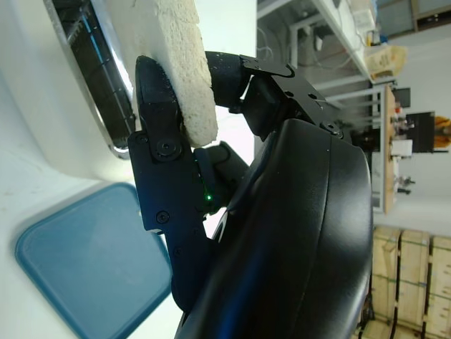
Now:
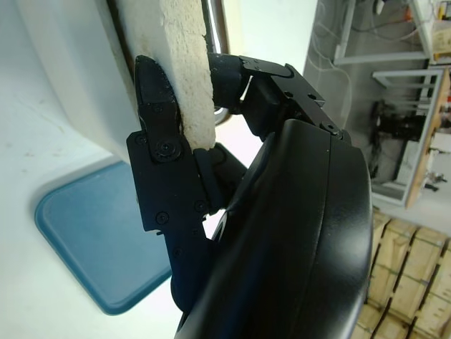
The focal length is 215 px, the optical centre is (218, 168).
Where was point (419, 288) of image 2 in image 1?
[420, 291]
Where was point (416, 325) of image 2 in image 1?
[427, 330]
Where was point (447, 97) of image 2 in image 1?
[394, 109]
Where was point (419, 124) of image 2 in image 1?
[377, 136]
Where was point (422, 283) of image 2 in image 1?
[421, 285]
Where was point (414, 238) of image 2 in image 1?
[400, 241]
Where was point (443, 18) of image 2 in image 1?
[371, 44]
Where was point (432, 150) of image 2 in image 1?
[394, 156]
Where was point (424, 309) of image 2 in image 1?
[430, 312]
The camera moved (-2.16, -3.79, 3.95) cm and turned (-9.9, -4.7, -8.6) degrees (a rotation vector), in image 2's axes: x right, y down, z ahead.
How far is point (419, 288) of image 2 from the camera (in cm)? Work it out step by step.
In image 1: (420, 291)
Lens distortion: too large to triangulate
Depth ≈ 239.8 cm
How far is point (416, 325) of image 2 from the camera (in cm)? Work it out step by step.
In image 1: (427, 330)
Lens distortion: too large to triangulate
Depth ≈ 236.7 cm
